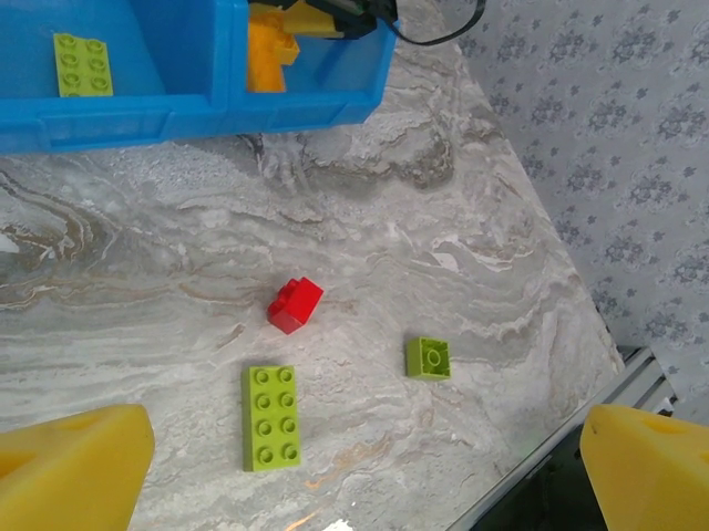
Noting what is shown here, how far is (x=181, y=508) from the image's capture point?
25.0 cm

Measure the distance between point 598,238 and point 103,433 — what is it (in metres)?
0.676

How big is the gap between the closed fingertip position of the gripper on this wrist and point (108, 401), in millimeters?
221

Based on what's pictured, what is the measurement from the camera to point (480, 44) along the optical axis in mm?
699

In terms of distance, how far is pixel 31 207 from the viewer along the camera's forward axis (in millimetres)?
267

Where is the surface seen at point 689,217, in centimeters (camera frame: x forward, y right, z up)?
(53.6, 41.1, 6.1)

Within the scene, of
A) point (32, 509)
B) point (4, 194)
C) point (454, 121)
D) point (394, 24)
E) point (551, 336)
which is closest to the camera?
point (32, 509)

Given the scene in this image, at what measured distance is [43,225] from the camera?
267mm

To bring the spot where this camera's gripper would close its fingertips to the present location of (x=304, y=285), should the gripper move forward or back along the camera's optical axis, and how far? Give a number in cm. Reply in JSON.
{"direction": "forward", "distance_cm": 22.0}

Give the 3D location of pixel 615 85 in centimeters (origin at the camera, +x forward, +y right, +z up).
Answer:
(56.7, 33.7, 23.8)

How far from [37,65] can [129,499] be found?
0.334 metres

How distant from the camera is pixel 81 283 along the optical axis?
266mm

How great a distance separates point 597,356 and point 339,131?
1.337ft

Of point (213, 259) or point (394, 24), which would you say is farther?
point (394, 24)

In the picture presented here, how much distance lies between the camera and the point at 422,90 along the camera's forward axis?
0.545m

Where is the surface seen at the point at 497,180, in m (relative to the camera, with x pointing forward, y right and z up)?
(0.556, 0.177, 0.110)

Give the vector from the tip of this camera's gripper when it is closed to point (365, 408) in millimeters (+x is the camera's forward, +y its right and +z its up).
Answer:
(244, 3, -76)

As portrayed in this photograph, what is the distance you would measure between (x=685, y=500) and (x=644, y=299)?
2.075 ft

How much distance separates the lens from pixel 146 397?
0.262 metres

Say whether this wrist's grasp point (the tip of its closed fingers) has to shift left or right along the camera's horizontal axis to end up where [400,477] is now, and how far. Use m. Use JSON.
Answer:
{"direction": "right", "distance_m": 0.030}

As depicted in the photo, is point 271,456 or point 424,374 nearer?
point 271,456

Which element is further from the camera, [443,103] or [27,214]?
[443,103]

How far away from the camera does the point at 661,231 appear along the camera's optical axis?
1.842 feet

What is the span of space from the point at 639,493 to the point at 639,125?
0.615 meters

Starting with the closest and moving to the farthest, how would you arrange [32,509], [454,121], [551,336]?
[32,509]
[551,336]
[454,121]

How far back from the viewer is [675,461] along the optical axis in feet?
0.216

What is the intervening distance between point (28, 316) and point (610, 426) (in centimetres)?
28.9
